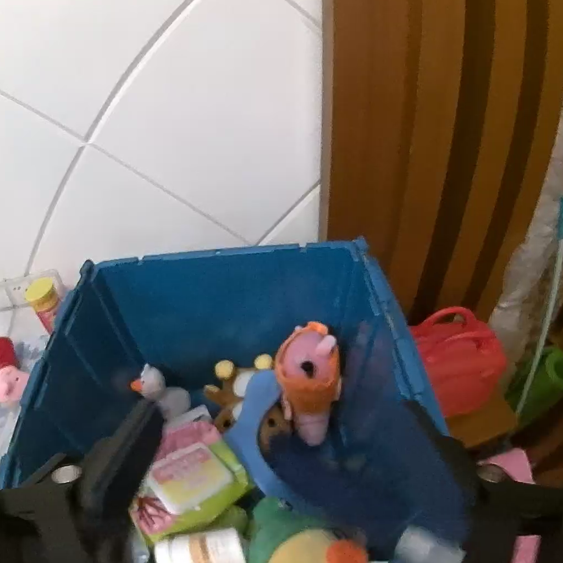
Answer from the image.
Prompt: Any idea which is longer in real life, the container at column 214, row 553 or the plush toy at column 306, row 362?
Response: plush toy

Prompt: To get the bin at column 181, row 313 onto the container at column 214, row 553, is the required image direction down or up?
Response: down

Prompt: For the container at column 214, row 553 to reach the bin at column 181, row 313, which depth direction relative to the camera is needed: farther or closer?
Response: farther

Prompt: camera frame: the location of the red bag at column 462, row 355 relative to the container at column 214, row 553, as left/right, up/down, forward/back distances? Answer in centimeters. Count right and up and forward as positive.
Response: (44.4, 12.1, 40.2)

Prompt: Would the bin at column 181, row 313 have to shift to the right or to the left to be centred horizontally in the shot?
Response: right

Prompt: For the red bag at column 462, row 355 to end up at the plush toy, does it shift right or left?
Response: left

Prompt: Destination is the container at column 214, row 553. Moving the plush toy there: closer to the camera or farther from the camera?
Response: closer

